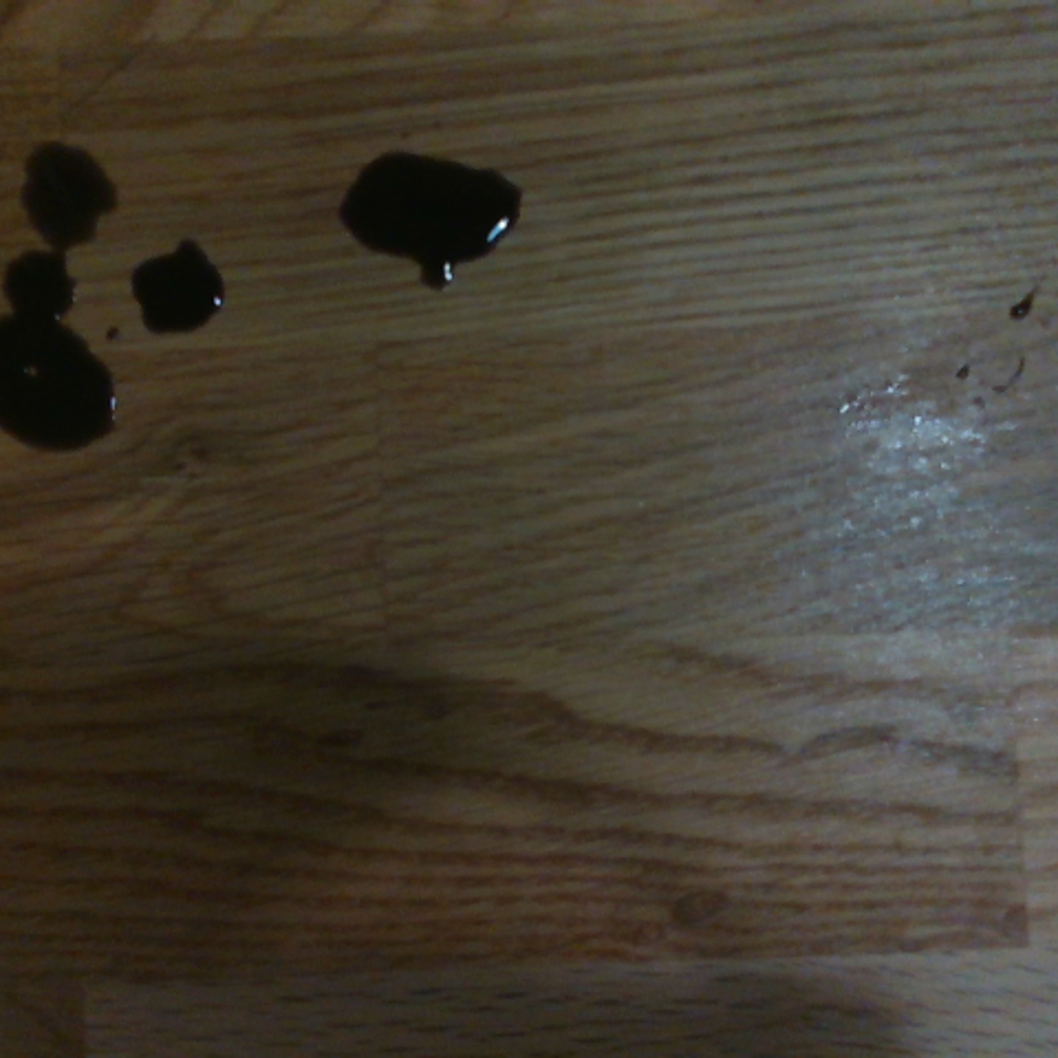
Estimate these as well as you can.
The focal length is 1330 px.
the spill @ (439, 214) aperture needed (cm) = 1.6
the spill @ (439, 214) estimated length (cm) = 2.3
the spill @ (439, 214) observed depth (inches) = 8.1
